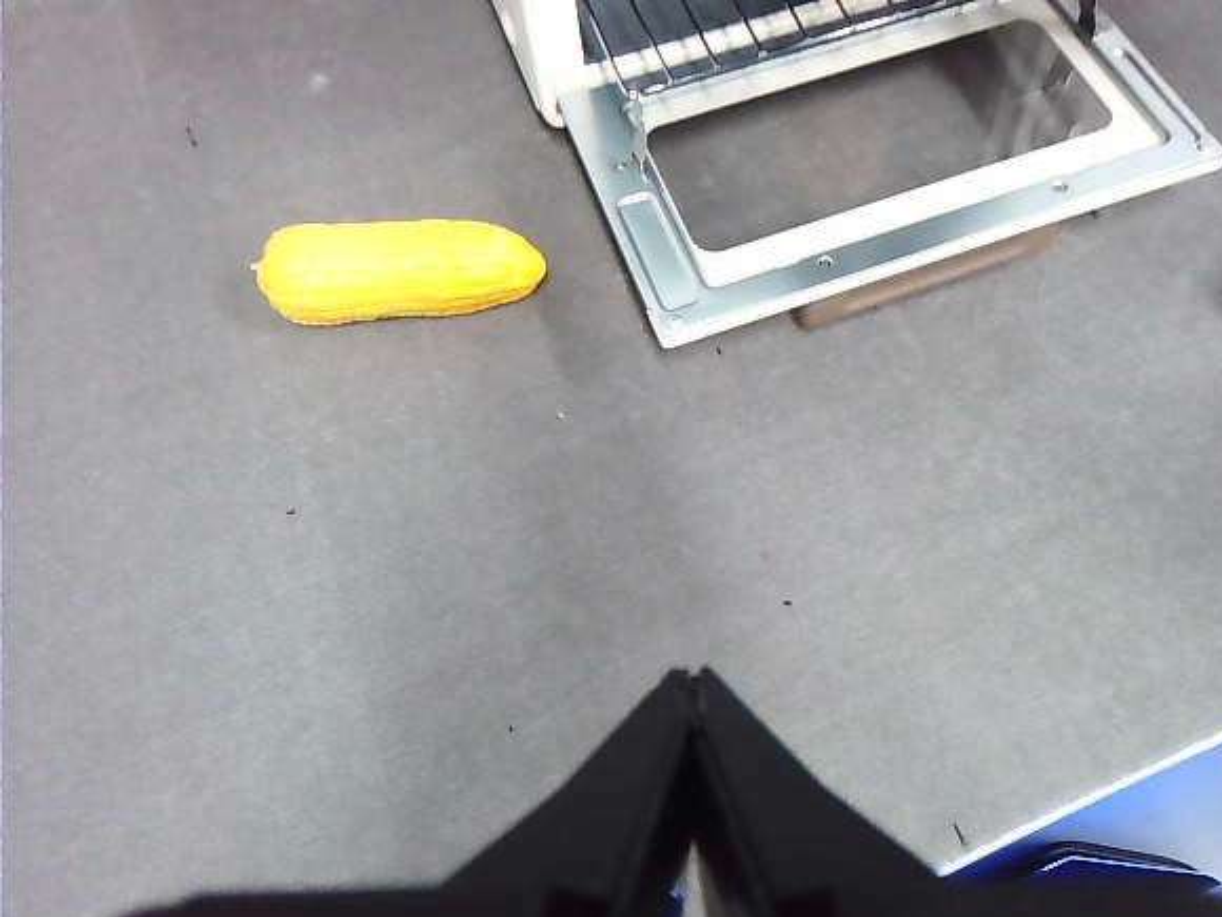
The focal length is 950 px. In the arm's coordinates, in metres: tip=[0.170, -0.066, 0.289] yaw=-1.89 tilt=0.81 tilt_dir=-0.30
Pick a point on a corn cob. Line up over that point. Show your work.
Corn cob: at (397, 270)
Where the gripper would land: (714, 897)
Offset right in the picture ≈ -0.146 m
Offset up in the picture ≈ 0.275 m
Picture right, in the arm's axes = (cos(yaw), sin(yaw)) = (cos(-1.89), sin(-1.89)) = (-0.314, -0.949)
Picture up, in the arm's axes = (-sin(yaw), cos(yaw)) = (0.949, -0.314)
Move = offset right × picture right + offset up × picture up = -0.146 × (-0.314, -0.949) + 0.275 × (0.949, -0.314) = (0.307, 0.052) m
Target = tip + move = (0.170, -0.066) + (0.307, 0.052) = (0.477, -0.014) m
Length of the move = √(0.307² + 0.052²) = 0.311 m
Lined up to begin with (within 0.02 m)? 0.311 ≥ 0.02, so no
